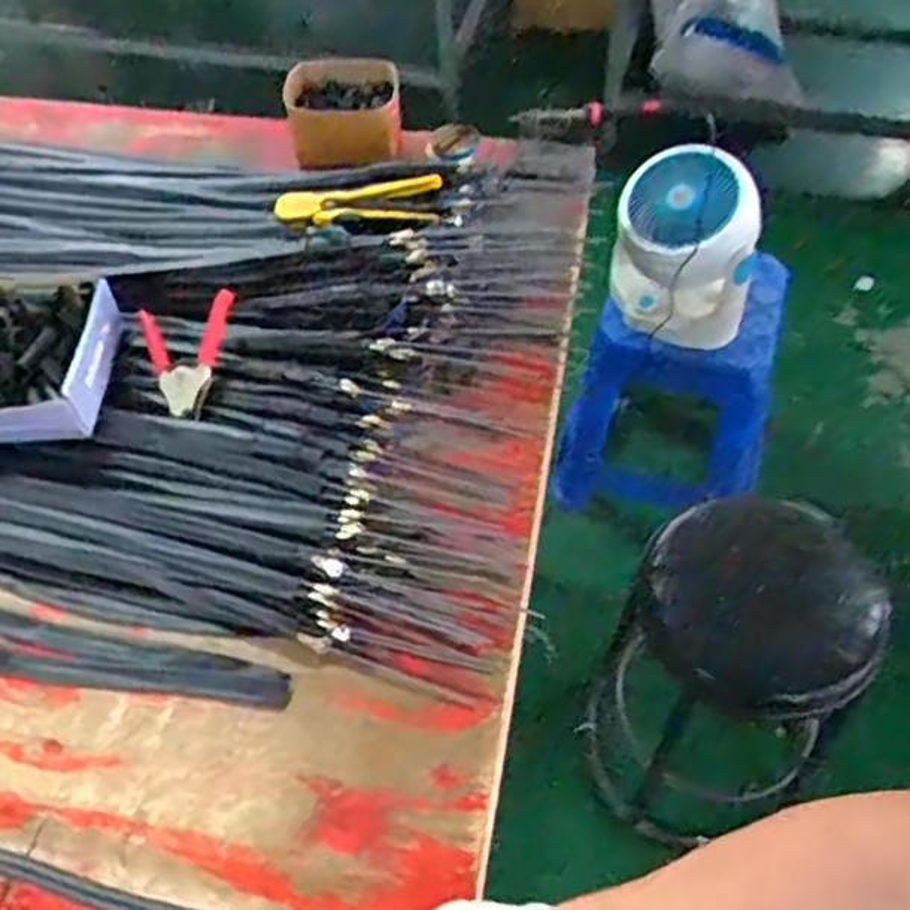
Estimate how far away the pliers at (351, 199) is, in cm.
113.7
